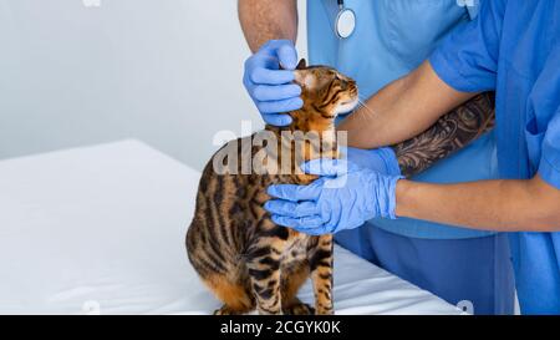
- How about the blue latex glove near [334, 198], does it exceed 0.048 m across?
- yep
- Find the distance between the bengal cat and the camera. No need to be exact.
- around 1.7 m
